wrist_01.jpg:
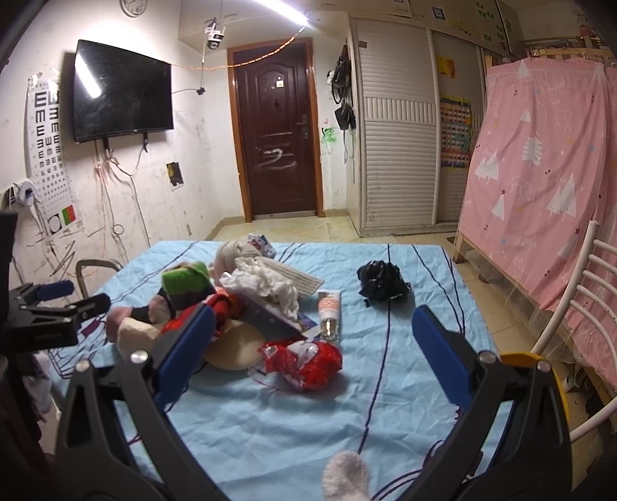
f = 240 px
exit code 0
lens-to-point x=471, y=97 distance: 5 ft
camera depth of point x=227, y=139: 8 ft
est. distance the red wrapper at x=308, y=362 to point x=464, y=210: 6 ft
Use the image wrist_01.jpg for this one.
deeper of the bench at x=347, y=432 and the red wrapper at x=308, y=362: the red wrapper
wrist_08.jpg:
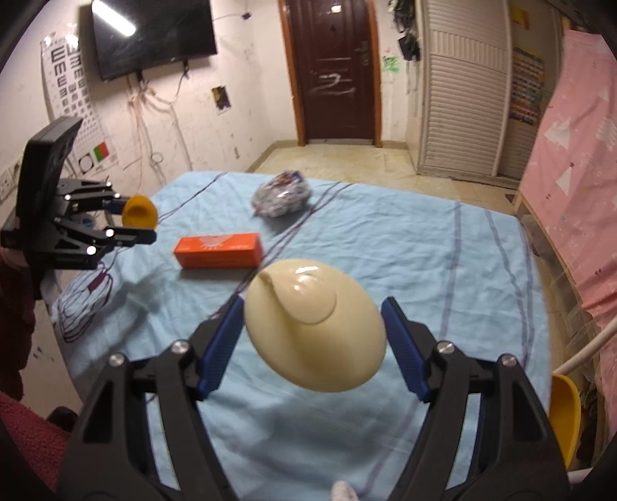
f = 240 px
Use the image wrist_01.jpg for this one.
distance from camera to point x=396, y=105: 5 ft
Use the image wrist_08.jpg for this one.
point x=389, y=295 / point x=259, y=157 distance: 8 ft
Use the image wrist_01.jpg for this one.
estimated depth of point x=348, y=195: 8 ft
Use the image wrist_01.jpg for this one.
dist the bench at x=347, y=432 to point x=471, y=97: 9 ft
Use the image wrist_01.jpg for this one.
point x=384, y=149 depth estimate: 6 ft
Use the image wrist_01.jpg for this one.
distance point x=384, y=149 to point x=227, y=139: 5 ft
